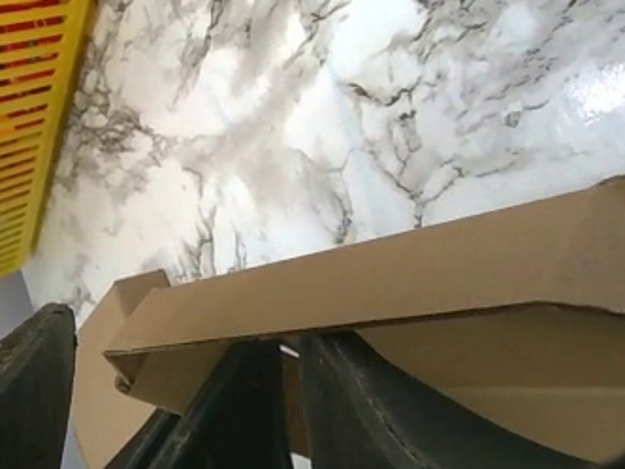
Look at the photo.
| the point at (x=439, y=4)-the point at (x=514, y=223) closer to camera | The point at (x=514, y=223). |
| nearest pick (the point at (x=347, y=383), the point at (x=48, y=225)) | The point at (x=347, y=383). |
| farthest of the point at (x=183, y=140) and the point at (x=347, y=172) | The point at (x=183, y=140). |
| depth at the point at (x=426, y=292) | 5 inches. |
